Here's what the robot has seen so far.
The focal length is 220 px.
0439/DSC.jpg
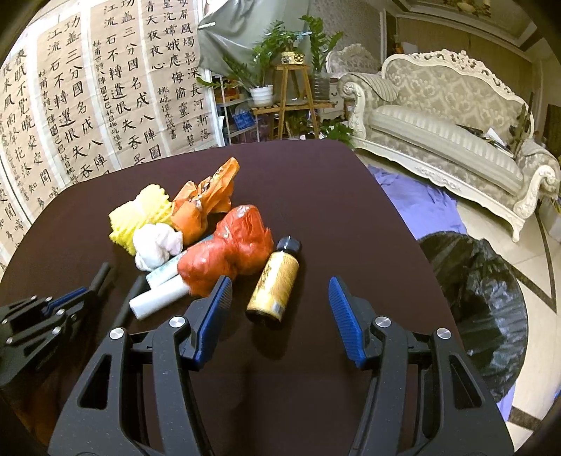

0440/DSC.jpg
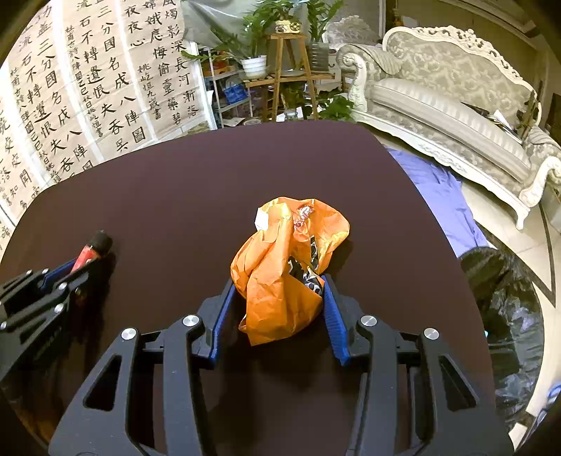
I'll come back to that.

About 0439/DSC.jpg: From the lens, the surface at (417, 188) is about 1.282 meters away.
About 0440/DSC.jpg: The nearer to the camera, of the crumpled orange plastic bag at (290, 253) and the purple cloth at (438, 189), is the crumpled orange plastic bag.
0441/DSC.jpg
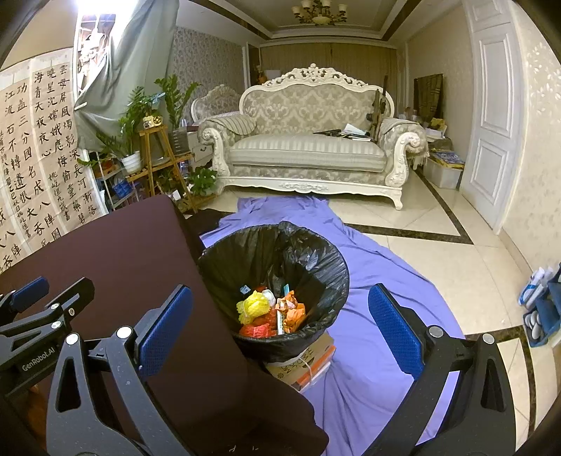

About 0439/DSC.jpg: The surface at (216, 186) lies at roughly 0.193 meters from the camera.
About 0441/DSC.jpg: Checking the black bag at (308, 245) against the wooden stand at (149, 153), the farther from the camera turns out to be the wooden stand.
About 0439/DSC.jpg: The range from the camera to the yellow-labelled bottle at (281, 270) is 0.146 meters.
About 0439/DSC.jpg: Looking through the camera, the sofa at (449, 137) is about 0.994 meters away.
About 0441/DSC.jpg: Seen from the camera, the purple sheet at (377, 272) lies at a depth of 1.027 meters.
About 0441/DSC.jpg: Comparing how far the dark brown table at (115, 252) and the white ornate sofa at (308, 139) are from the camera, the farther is the white ornate sofa.
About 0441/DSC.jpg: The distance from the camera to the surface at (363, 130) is 1.807 meters.
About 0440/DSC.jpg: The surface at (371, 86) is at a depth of 1.168 meters.
